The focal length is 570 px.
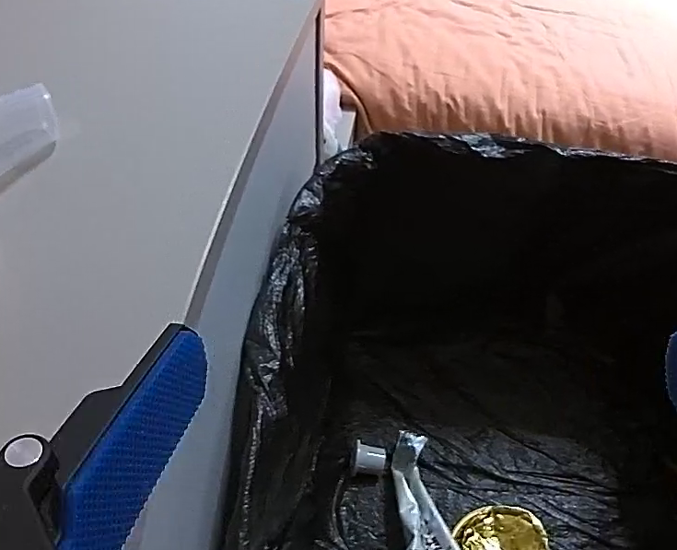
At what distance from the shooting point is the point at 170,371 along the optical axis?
0.347 ft

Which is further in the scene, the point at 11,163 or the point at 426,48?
the point at 426,48

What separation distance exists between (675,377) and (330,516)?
15.45 inches

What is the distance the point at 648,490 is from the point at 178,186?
0.44 metres

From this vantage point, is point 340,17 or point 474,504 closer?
point 474,504

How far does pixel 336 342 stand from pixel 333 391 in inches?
1.63

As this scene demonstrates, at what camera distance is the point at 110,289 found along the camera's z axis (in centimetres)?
21.9

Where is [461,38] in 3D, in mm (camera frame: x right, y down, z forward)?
(196, -386, 857)

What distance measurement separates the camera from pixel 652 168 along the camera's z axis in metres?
0.37

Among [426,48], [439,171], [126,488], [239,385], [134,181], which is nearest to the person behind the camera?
[126,488]

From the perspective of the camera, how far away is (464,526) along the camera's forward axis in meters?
0.41

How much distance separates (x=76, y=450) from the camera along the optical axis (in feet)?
0.27

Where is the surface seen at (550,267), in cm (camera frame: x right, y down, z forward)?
(18.2, -0.4, 46.9)

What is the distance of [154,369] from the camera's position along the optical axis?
102mm

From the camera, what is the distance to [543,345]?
0.52 m

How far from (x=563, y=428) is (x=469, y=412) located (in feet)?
0.29

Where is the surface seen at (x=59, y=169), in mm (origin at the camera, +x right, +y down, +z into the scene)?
(-143, -47, 260)

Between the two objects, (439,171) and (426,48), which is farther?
(426,48)

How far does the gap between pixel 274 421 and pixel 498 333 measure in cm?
30.0

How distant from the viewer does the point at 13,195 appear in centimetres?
24.9

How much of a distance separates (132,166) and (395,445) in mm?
303

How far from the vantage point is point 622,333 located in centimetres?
48.2

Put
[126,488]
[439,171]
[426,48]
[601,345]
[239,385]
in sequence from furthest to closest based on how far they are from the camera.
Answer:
[426,48]
[601,345]
[439,171]
[239,385]
[126,488]
